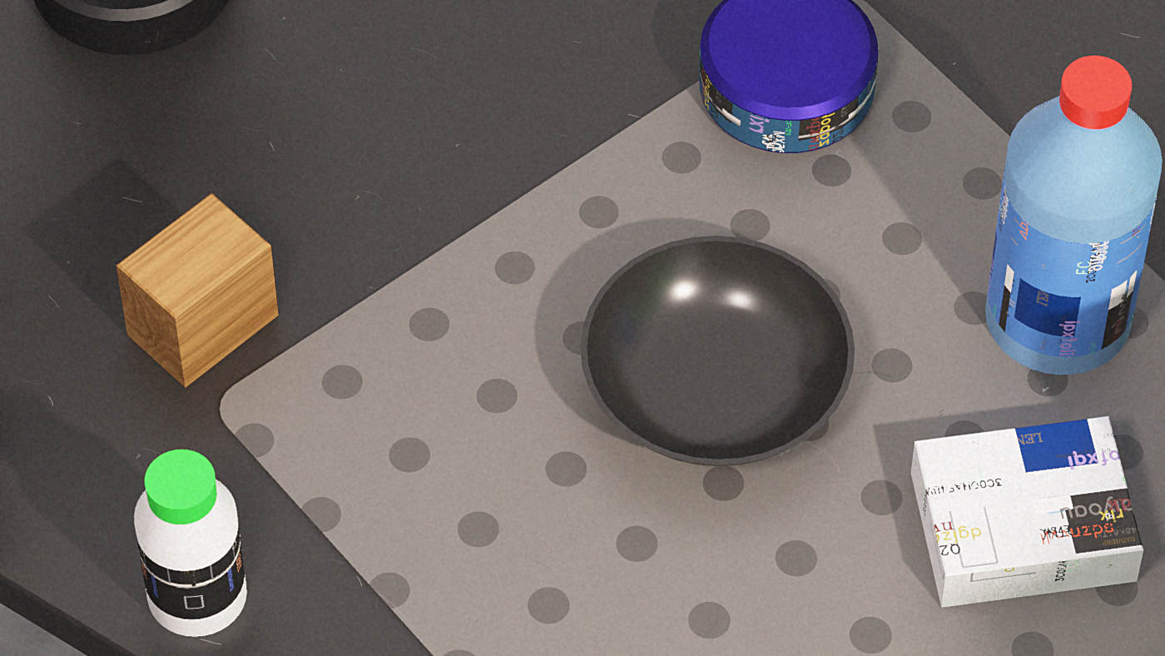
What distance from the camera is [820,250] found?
6.595 ft

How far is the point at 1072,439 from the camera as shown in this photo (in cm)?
191.8

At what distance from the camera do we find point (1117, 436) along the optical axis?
1953 mm

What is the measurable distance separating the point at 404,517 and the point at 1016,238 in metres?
0.302

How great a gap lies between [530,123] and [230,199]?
149 mm

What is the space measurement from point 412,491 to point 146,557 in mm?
141

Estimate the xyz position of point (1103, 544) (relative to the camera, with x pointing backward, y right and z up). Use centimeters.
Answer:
(-188.7, 23.0, -9.6)

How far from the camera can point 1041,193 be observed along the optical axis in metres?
1.871

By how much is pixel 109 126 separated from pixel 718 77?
29.4cm

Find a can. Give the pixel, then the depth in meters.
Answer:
(788,72), 2.025 meters

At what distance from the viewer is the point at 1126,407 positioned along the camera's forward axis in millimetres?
1962

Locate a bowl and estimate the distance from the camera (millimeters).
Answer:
[717, 350], 1974 millimeters

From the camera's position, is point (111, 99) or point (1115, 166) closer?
point (1115, 166)

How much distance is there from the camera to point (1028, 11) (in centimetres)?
209.2

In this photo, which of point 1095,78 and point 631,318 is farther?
point 631,318

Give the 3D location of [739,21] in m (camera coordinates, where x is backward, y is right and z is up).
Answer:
(-2.042, 0.075, 0.147)

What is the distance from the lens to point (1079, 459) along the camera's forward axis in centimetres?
191.2

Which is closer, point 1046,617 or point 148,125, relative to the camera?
point 1046,617

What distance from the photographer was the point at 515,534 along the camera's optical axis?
1.924 metres
